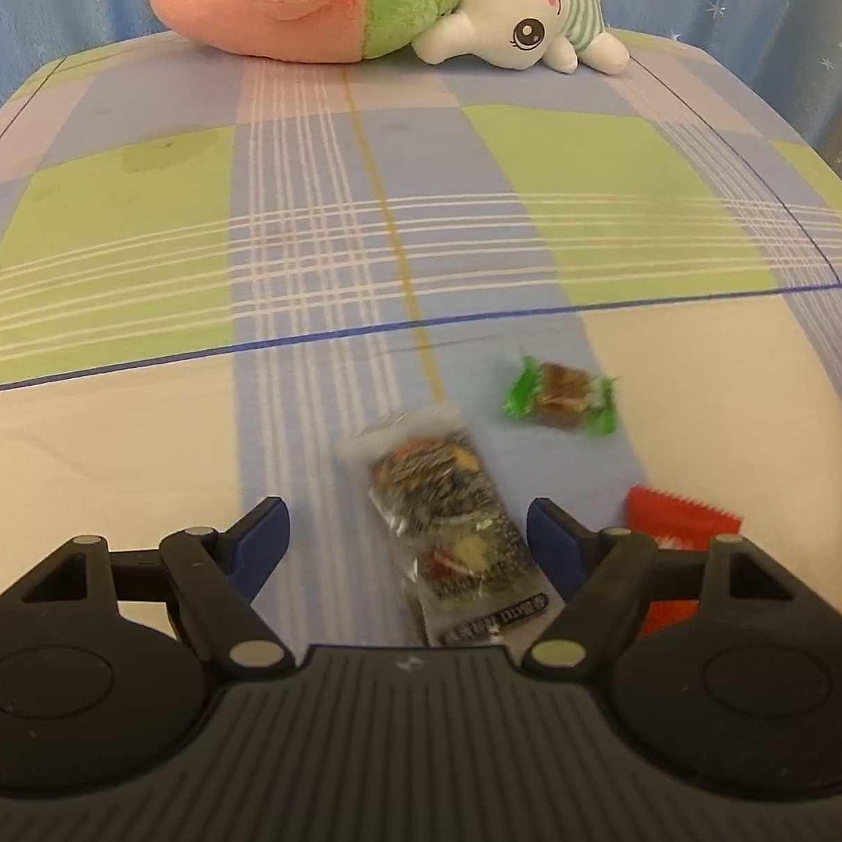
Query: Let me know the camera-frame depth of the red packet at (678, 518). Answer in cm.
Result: about 15.8 cm
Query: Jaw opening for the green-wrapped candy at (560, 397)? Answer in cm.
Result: about 2.4 cm
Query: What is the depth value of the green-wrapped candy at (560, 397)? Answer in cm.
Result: about 18.2 cm
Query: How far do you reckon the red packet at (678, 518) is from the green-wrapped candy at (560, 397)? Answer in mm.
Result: about 62 mm
